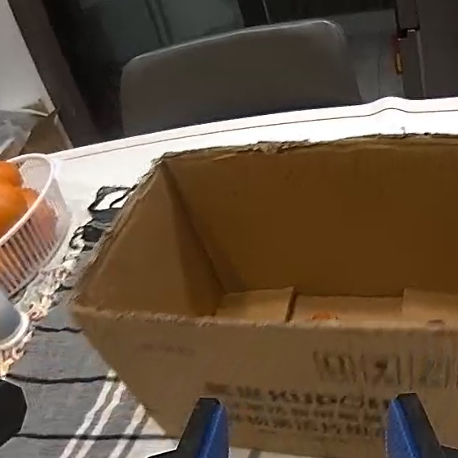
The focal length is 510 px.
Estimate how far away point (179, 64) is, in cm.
69.9
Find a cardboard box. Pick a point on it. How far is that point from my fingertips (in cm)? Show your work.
Where the fingertips would meet: at (308, 419), depth ≈ 12.9 cm
Cardboard box: at (295, 283), depth ≈ 41.0 cm
Ahead = object depth - fingertip depth = 41.0 - 12.9 = 28.1 cm
Right of the fingertips ≈ -0.9 cm
Down from the fingertips ≈ -3.4 cm
Straight-line distance = sqrt(ahead^2 + right^2 + down^2) = sqrt(28.1^2 + (-0.9)^2 + (-3.4)^2) = 28.3 cm
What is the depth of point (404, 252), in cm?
36.1
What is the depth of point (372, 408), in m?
0.25
